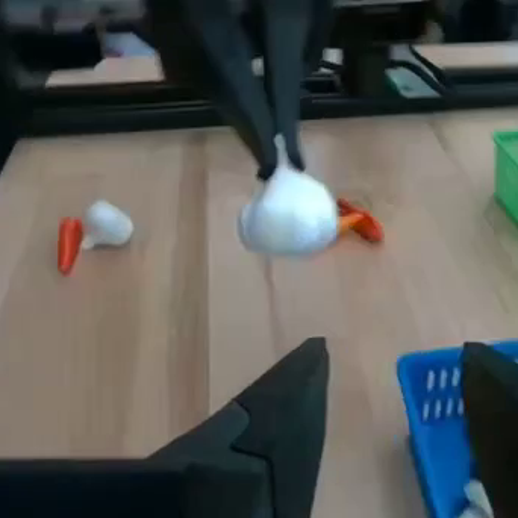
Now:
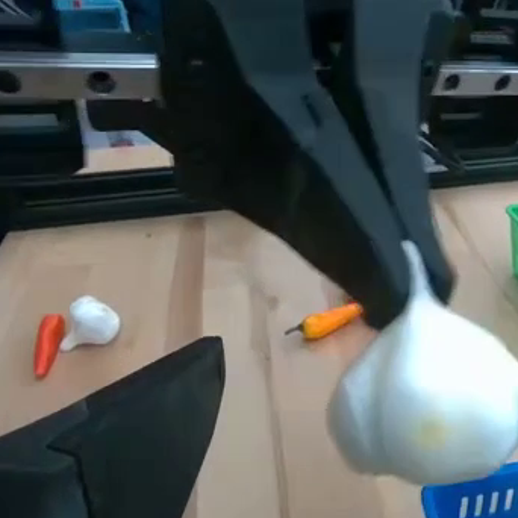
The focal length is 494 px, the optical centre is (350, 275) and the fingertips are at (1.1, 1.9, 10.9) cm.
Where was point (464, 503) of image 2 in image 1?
[431, 375]
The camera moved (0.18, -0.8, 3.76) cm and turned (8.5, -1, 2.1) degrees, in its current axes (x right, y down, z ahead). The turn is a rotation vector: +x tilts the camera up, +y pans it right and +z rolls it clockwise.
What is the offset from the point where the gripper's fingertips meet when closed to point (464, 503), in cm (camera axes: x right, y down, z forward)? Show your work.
In image 1: (431, 375)
Lens distortion: small
Corrected for the turn = (431, 375) rotated by (-8.5, 1, -2.1) degrees = (449, 451)
Shift in y = 451 - 503 = -52 px
Pixels from centre = 451 - 275 = 176 px
Depth = (focal length * move down - pixels from centre * move ahead) / shift = (494 * (-0.8) - 176 * 3.76) / (-52) = (-395.2 - 661.76) / (-52) = -1056.96 / (-52) = 20.3 cm
Right of the camera = (x - centre x) * depth / focal length = (464 - 350) * 20.3 / 494 = 4.7 cm
Down from the camera = (y - centre y) * depth / focal length = (503 - 275) * 20.3 / 494 = 9.4 cm
Offset = (right, down, depth) - fingertips = (4.7, 9.4, 20.3) - (1.1, 1.9, 10.9) = (3.6, 7.5, 9.4) cm
Would the fingertips close on that exact spot? no
